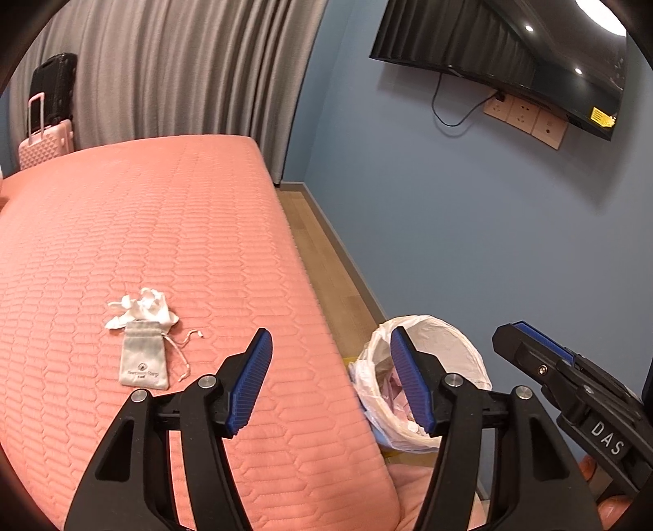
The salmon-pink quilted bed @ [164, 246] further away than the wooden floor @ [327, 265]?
nope
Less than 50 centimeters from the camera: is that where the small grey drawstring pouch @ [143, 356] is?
yep
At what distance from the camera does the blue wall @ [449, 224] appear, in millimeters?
Looks like 713 millimeters.
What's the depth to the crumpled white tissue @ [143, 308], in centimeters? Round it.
The crumpled white tissue @ [143, 308] sits about 28 centimeters away.
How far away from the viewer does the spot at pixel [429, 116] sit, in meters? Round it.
0.71 meters or so.
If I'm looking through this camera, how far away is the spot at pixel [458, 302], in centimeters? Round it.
Depth: 70 centimeters.
